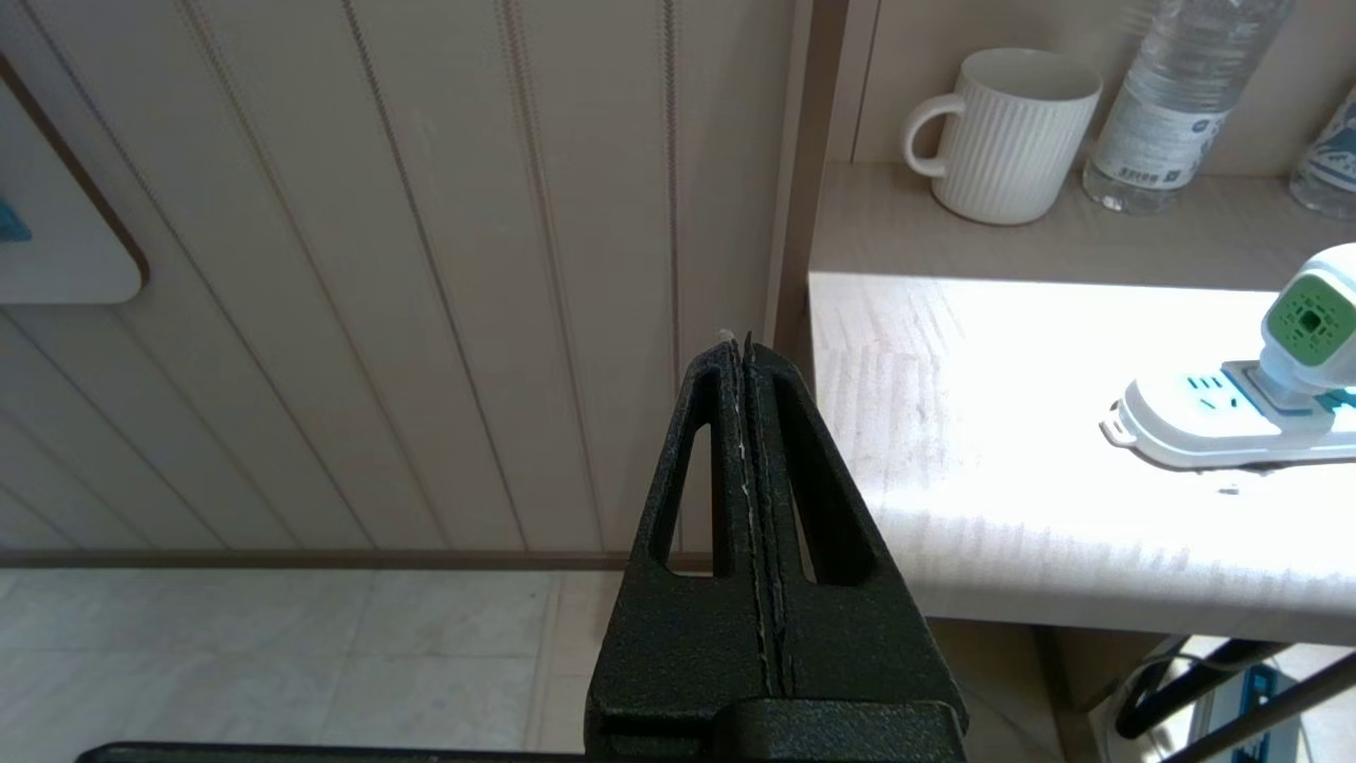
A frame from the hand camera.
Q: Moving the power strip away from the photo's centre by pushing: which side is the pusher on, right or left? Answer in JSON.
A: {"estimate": "left"}
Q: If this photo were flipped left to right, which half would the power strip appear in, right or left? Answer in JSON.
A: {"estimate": "left"}
